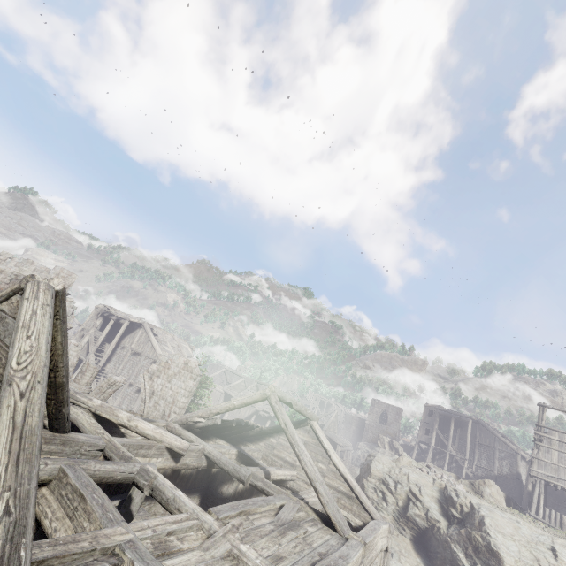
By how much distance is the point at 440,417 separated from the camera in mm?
47812

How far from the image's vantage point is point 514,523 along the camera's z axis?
16266 millimetres

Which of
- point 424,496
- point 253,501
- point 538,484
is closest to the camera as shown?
point 253,501

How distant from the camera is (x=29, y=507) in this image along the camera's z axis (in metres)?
2.80

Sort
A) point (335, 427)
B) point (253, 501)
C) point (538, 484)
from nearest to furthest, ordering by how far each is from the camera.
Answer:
point (253, 501) → point (538, 484) → point (335, 427)

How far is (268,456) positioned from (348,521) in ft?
15.4

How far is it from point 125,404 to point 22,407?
29554 mm

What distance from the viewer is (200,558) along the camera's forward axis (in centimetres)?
514

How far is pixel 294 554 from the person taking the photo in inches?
253

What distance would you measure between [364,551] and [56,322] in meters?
10.6

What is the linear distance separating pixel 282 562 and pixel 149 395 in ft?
40.1

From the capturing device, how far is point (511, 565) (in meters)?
13.9

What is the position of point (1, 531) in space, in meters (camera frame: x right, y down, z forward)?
(-2.53, 2.24, 2.54)

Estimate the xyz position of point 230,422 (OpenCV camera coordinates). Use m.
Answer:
(-2.51, 6.65, 13.52)

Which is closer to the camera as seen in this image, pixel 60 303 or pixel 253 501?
pixel 60 303

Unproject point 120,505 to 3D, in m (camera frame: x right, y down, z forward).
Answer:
(-6.37, 8.73, 11.10)

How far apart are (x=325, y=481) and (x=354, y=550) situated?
611 cm

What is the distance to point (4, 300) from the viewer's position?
5.08m

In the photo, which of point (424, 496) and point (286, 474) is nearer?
point (286, 474)

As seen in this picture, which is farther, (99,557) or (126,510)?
(126,510)

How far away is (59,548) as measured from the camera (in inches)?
153

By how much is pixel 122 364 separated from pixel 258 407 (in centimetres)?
1791

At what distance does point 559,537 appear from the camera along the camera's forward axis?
17.1 metres
